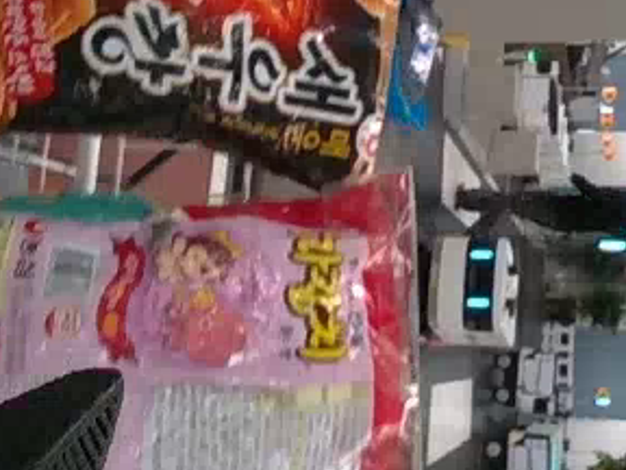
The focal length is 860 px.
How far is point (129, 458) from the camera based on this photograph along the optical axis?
0.367 metres

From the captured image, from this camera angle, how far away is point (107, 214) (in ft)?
1.356

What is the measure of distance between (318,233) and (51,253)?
0.388ft

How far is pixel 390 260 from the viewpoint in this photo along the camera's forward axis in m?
0.429

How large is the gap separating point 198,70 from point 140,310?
113 millimetres

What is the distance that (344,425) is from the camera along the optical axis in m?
0.398

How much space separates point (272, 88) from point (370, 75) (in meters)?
0.053

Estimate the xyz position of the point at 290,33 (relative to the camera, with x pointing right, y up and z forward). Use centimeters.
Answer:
(-1.1, 9.9, 42.1)

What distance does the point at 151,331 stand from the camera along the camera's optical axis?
378 millimetres

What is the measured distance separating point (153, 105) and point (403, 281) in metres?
0.146

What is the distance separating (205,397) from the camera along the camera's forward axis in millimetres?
378

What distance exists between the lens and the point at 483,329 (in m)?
4.716

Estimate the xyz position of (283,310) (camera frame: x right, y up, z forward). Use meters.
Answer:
(-0.012, -0.033, 0.393)

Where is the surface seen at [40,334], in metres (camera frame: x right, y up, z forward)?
(-0.108, -0.039, 0.374)

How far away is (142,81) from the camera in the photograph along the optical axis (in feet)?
1.330

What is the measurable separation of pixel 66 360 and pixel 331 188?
151mm

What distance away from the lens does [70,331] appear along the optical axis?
0.375 meters
